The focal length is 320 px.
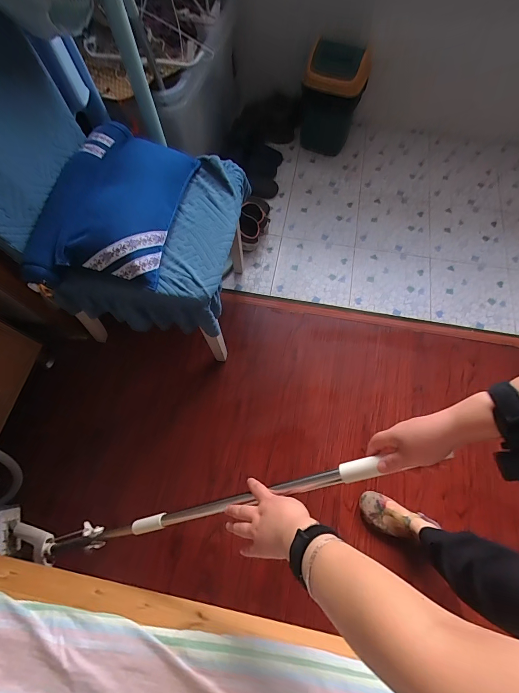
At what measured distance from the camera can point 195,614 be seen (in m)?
0.610

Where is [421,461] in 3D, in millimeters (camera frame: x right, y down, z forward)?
(189, 134, 376)

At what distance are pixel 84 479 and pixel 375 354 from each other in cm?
116.4

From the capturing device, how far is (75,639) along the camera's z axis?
0.518 m

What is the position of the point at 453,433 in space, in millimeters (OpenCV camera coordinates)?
(211, 95, 351)

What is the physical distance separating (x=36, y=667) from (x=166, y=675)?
204mm

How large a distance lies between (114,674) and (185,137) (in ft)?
4.673

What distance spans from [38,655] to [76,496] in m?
0.741

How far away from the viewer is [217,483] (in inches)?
40.30

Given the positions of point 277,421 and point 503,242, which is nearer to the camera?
point 277,421

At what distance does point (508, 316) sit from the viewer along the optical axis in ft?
4.074

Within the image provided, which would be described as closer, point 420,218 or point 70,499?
point 70,499

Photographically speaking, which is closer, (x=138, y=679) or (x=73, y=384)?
(x=138, y=679)

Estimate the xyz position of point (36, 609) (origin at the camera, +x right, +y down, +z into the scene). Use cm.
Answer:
(-37.7, 44.3, 54.4)

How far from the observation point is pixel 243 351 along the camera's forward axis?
116.1 centimetres

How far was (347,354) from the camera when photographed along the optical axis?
1.163 meters

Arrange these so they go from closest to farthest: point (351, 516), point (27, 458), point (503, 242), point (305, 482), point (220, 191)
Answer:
1. point (305, 482)
2. point (220, 191)
3. point (351, 516)
4. point (27, 458)
5. point (503, 242)

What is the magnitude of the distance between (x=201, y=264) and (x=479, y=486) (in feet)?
3.343

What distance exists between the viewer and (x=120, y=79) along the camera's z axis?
1.037 metres

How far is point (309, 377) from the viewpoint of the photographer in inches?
45.12

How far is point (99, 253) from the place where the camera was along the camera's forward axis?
0.668m

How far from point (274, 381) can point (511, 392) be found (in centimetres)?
83.4

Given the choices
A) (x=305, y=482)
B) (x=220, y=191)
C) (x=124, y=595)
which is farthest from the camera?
(x=220, y=191)
